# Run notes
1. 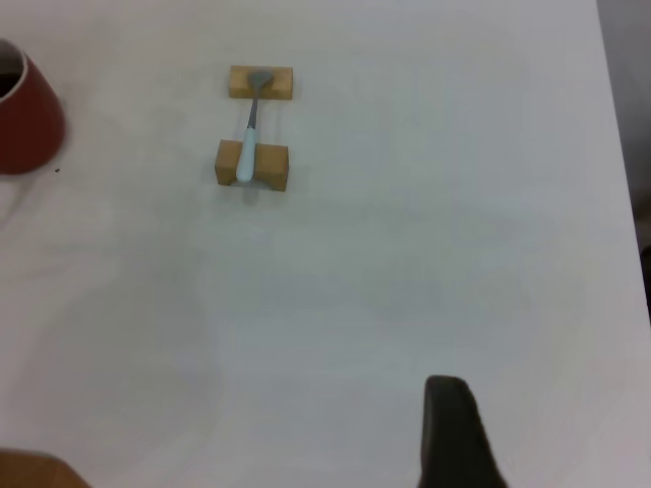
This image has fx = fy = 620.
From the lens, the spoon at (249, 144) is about 50.9 cm away.
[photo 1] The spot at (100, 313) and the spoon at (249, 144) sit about 17.8 cm from each other.
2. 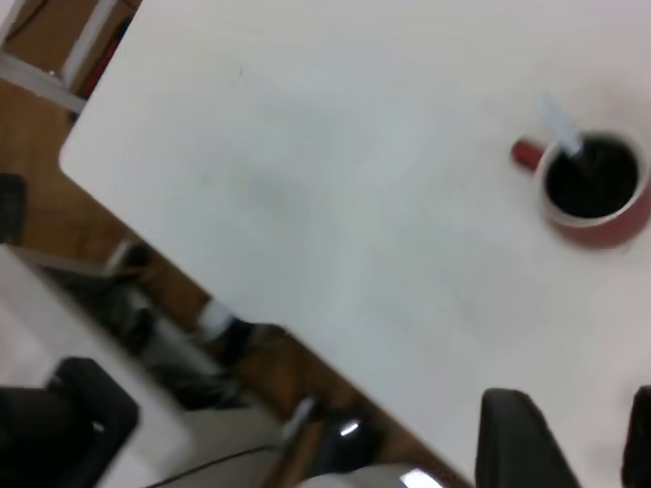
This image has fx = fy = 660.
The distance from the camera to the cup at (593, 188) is 54.4 cm.
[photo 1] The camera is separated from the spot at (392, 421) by 44.8 cm.
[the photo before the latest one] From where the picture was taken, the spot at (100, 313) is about 48.0 cm away.
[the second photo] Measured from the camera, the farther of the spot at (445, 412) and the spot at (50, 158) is the spot at (50, 158).
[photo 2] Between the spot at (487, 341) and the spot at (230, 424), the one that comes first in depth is the spot at (487, 341).
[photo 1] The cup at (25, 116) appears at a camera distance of 49.9 cm.
